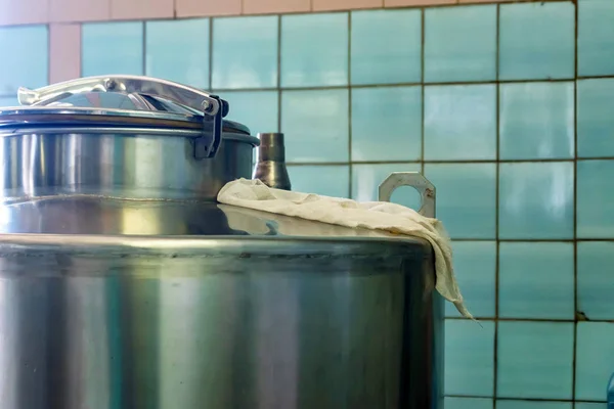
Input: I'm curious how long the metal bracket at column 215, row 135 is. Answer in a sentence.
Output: It measures roughly 0.3 feet.
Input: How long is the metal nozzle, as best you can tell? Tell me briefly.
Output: Around 0.3 feet, longest side.
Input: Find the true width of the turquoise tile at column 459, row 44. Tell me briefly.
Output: The turquoise tile at column 459, row 44: about 0.6 feet.
